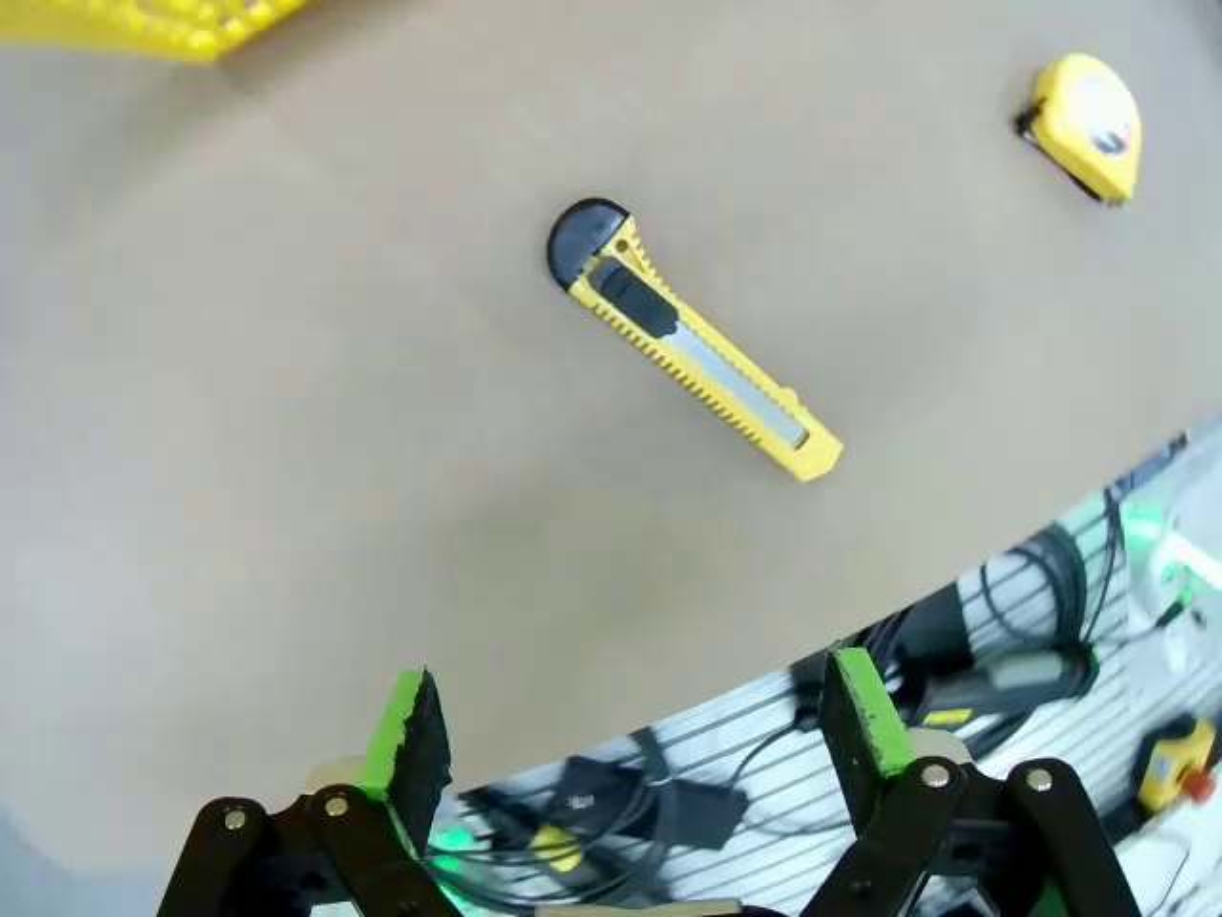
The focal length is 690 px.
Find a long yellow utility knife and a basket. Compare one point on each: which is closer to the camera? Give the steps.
Long yellow utility knife: at (600, 266), depth ≈ 24.5 cm
Basket: at (184, 29), depth ≈ 16.8 cm
Depths: 16.8 < 24.5
Answer: basket
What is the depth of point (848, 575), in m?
0.295
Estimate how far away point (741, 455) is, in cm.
27.8
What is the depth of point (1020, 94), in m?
0.243
